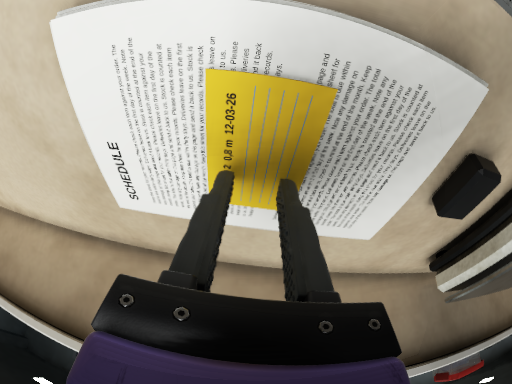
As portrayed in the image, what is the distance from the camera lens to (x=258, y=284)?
0.389 m

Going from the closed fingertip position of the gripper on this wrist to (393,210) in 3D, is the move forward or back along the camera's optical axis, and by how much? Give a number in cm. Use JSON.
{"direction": "forward", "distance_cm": 4.5}

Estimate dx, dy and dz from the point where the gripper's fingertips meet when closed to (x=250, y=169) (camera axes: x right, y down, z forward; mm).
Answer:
(-4, -13, 14)

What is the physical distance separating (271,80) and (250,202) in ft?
0.385

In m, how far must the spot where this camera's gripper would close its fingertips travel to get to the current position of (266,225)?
0.091

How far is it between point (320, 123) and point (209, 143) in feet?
0.252

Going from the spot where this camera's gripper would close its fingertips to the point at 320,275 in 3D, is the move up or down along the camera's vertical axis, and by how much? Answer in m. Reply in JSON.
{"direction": "down", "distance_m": 0.036}

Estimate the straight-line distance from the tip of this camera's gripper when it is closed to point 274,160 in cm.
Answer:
2.3

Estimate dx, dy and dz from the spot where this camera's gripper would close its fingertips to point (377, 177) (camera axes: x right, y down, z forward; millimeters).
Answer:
(100, -7, 12)

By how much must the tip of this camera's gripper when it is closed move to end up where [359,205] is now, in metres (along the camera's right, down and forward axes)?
(0.097, 0.017, 0.043)

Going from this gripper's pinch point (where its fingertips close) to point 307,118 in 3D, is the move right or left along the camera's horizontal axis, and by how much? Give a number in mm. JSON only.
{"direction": "right", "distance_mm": 32}

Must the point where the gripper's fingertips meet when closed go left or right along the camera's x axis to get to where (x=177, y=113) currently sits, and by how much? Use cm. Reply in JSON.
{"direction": "left", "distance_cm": 5.2}

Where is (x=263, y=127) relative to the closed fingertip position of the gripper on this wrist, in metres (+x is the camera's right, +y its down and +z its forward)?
(0.005, -0.037, -0.018)

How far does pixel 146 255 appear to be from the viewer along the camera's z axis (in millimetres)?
392

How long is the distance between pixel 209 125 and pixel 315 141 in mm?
71

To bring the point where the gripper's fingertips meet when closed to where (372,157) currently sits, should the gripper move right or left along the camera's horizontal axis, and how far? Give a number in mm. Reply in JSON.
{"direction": "right", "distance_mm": 87}

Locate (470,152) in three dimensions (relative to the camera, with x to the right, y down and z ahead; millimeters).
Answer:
(214, -39, 170)

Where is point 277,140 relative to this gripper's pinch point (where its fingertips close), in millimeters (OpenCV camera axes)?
(15, -30, -10)

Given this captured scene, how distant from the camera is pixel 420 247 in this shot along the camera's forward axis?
0.329 metres

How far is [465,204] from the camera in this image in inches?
7.36
